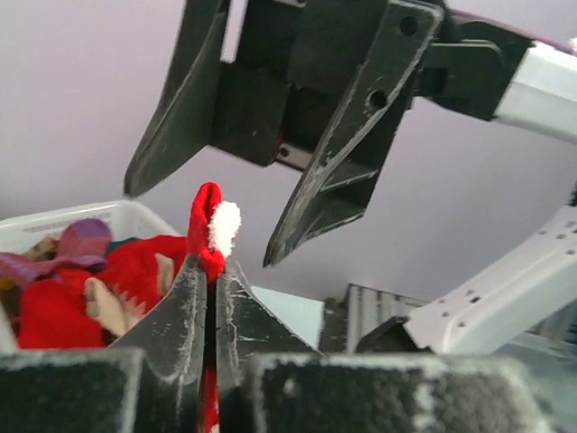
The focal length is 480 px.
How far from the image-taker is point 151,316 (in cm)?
9.3

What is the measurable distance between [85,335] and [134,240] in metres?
0.267

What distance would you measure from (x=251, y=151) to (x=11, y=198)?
2.551 ft

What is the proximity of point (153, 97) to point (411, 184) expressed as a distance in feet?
1.374

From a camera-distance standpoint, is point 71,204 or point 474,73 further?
point 71,204

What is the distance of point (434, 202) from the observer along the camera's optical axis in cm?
75.3

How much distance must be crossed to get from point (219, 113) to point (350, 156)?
3.04 inches

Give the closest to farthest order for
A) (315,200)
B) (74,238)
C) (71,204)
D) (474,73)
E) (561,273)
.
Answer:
(315,200)
(474,73)
(561,273)
(74,238)
(71,204)

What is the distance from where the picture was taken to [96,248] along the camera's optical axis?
0.638 metres

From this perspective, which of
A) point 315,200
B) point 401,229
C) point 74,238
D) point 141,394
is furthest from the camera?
point 401,229

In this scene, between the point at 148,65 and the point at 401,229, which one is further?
the point at 401,229

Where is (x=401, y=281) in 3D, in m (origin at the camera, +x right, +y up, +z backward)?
(0.179, -0.106, -0.817)

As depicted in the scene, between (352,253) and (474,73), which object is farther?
(352,253)

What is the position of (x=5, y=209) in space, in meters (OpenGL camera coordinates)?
(-0.551, 0.014, -0.863)

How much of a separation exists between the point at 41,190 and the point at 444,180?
0.689m

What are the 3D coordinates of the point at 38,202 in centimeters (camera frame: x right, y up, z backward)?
(-47.1, 2.6, -84.7)

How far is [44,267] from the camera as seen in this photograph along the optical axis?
0.503 metres

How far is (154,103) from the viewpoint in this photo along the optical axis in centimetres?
74.2

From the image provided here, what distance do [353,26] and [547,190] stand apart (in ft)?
1.980

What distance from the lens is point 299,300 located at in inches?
30.15

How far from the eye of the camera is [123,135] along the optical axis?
30.35 inches

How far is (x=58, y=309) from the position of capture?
1.455ft

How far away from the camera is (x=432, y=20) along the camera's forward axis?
0.201m
